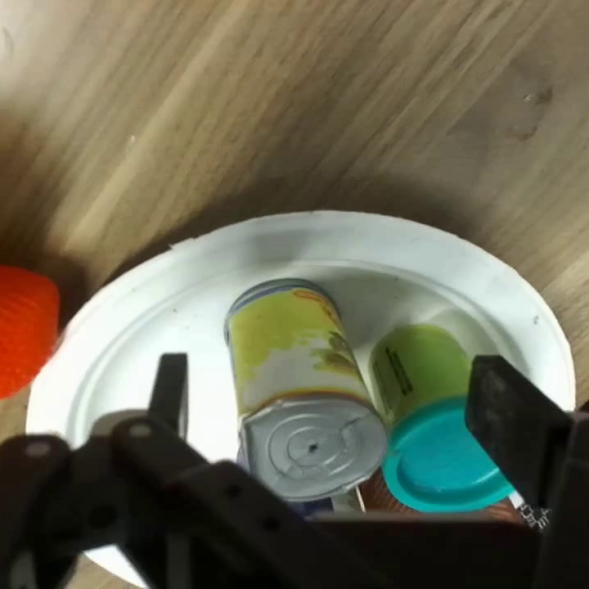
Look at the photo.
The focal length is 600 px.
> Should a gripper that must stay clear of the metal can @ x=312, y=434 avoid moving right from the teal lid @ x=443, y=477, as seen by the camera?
no
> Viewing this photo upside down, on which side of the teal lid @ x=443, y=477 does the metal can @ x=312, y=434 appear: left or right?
right
